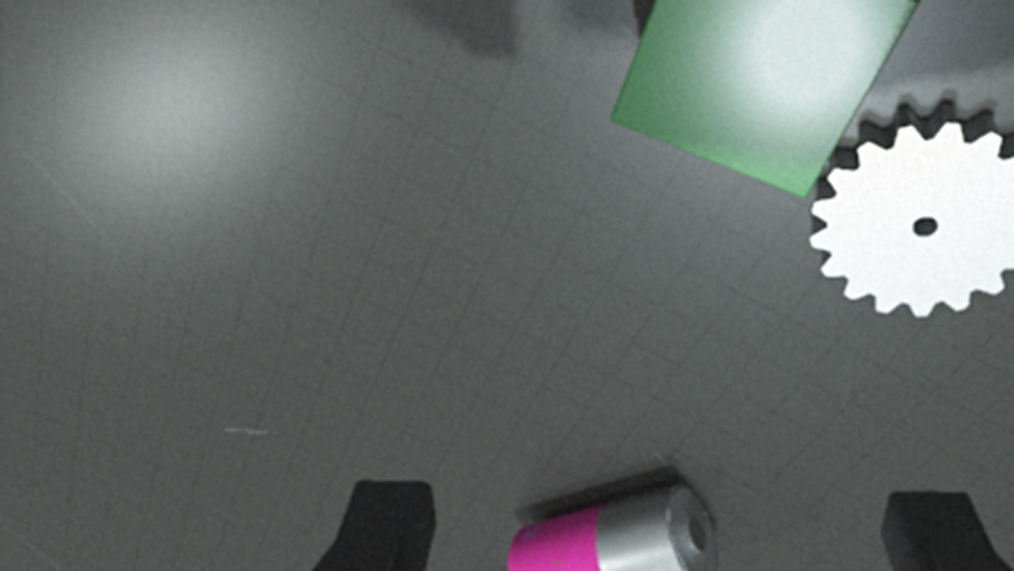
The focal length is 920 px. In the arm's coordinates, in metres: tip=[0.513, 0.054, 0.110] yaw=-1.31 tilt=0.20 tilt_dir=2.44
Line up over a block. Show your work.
Block: at (768, 37)
Going straight down, the gripper lands at: (724, 119)
Gap right in the picture ≈ 0.007 m
Gap up in the picture ≈ 0.035 m
Picture right, in the arm's axes = (cos(yaw), sin(yaw)) = (cos(-1.31), sin(-1.31)) = (0.258, -0.966)
Picture up, in the arm's axes = (-sin(yaw), cos(yaw)) = (0.966, 0.258)
Move = gap right · picture right + gap up · picture up = 0.007 · (0.258, -0.966) + 0.035 · (0.966, 0.258) = (0.036, 0.002) m
Goal = tip + move = (0.513, 0.054) + (0.036, 0.002) = (0.549, 0.056) m
Distance to move = √(0.036² + 0.002²) = 0.036 m
Already lined up (within 0.02 m)? 0.036 ≥ 0.02, so no
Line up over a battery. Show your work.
Battery: at (615, 556)
Going straight down, the gripper lands at: (724, 119)
Gap right in the picture ≈ -0.019 m
Gap up in the picture ≈ -0.134 m
Picture right, in the arm's axes = (cos(yaw), sin(yaw)) = (cos(-1.31), sin(-1.31)) = (0.258, -0.966)
Picture up, in the arm's axes = (-sin(yaw), cos(yaw)) = (0.966, 0.258)
Move = gap right · picture right + gap up · picture up = -0.019 · (0.258, -0.966) + (-0.134) · (0.966, 0.258) = (-0.134, -0.016) m
Goal = tip + move = (0.513, 0.054) + (-0.134, -0.016) = (0.379, 0.038) m
Distance to move = √((-0.134)² + (-0.016)²) = 0.135 m
Already lined up (within 0.02 m)? 0.135 ≥ 0.02, so no
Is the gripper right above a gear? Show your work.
Gear: at (938, 181)
Going straight down, the gripper lands at: (724, 119)
Gap right in the picture ≈ 0.049 m
Gap up in the picture ≈ -0.007 m
Picture right, in the arm's axes = (cos(yaw), sin(yaw)) = (cos(-1.31), sin(-1.31)) = (0.258, -0.966)
Picture up, in the arm's axes = (-sin(yaw), cos(yaw)) = (0.966, 0.258)
Move = gap right · picture right + gap up · picture up = 0.049 · (0.258, -0.966) + (-0.007) · (0.966, 0.258) = (0.006, -0.049) m
Goal = tip + move = (0.513, 0.054) + (0.006, -0.049) = (0.519, 0.005) m
Distance to move = √(0.006² + (-0.049)²) = 0.049 m
Lined up (within 0.02 m)? 0.049 ≥ 0.02, so no
